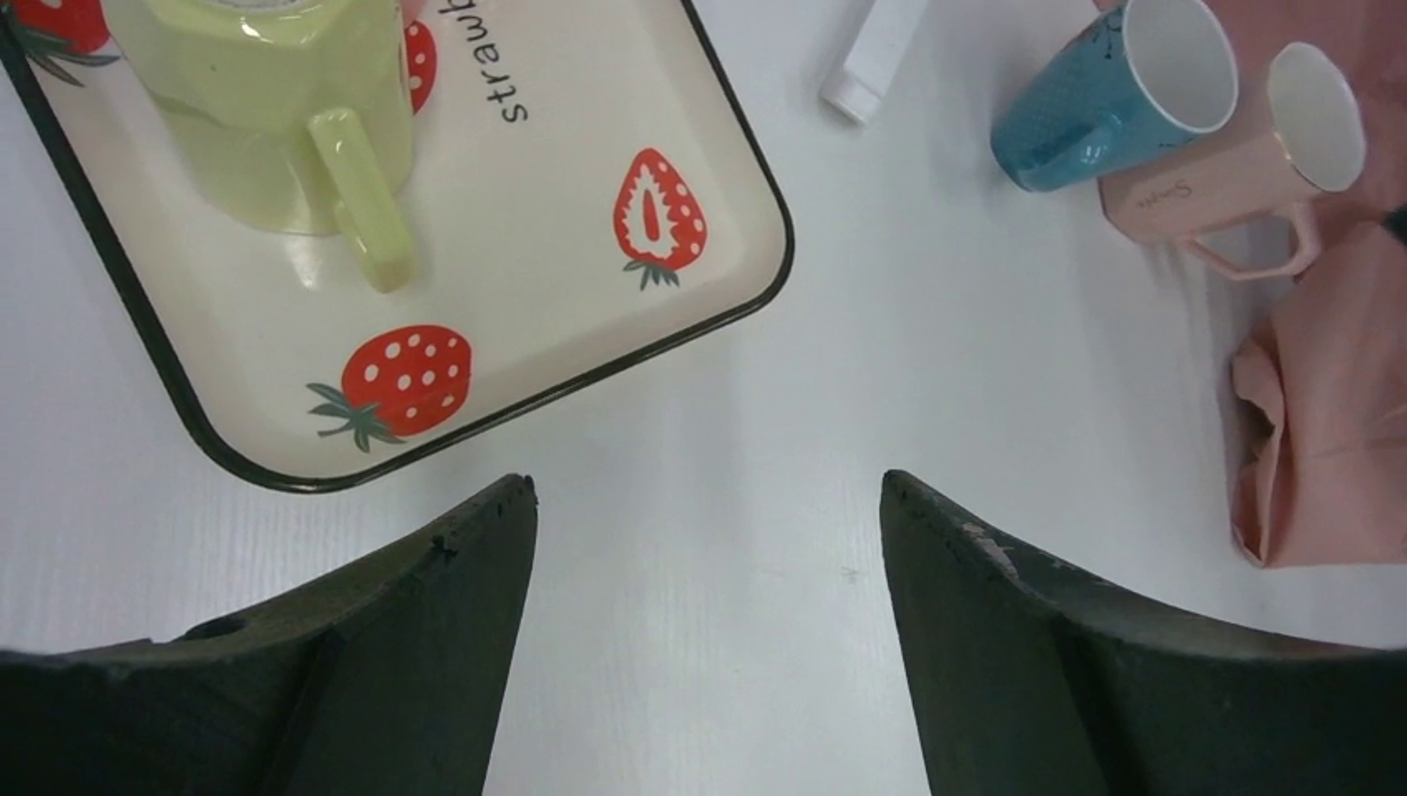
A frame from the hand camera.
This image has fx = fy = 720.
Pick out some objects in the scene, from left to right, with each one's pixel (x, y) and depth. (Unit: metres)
1. light green mug: [286, 115]; 0.206 m
2. strawberry print tray: [589, 194]; 0.328 m
3. blue mug: [1145, 80]; 0.390 m
4. pink mug: [1295, 138]; 0.403 m
5. pink cloth: [1326, 372]; 0.440 m

